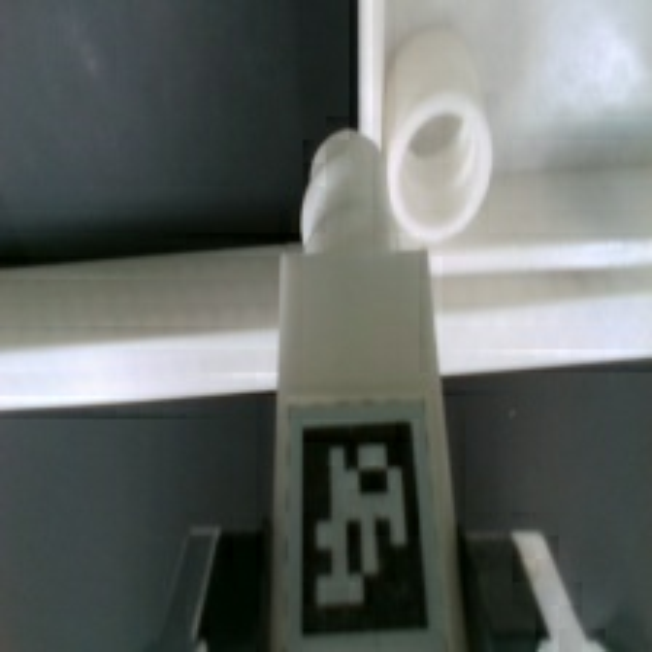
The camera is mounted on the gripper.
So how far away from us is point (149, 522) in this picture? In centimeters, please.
about 29cm
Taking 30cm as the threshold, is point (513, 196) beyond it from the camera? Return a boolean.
false
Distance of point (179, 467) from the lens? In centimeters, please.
about 27cm
